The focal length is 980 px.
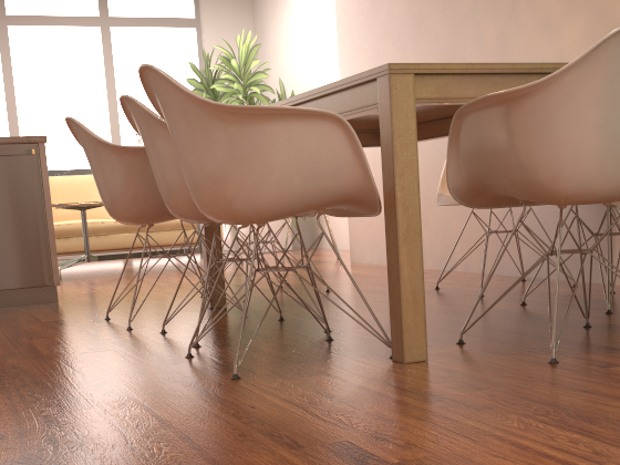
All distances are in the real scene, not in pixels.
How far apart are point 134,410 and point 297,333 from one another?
4.07 ft

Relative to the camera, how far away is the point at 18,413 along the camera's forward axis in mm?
2350

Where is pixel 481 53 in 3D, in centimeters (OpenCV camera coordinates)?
(94, -97, 547)

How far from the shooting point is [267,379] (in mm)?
2595

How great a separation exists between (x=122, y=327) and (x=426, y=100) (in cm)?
187

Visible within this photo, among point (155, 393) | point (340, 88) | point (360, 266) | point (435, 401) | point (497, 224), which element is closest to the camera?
point (435, 401)

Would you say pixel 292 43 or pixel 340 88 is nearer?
pixel 340 88

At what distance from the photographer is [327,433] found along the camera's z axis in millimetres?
1929

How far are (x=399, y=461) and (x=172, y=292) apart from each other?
159 inches

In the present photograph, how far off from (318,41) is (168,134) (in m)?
6.35

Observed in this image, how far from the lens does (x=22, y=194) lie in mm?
5371

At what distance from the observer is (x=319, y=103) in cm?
318

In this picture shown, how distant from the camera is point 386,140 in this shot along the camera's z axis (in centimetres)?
270

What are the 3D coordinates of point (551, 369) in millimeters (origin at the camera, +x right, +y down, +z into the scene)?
(621, 348, 2465)

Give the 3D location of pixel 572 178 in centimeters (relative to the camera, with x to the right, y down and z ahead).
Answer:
(70, -14, 262)

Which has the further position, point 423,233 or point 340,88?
point 423,233

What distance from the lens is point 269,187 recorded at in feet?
8.84

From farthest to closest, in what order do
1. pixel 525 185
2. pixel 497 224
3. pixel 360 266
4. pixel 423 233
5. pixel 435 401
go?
pixel 360 266, pixel 423 233, pixel 497 224, pixel 525 185, pixel 435 401

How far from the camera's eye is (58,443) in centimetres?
200

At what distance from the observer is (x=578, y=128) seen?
8.45 feet

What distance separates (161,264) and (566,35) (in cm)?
491

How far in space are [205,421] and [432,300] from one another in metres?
2.31
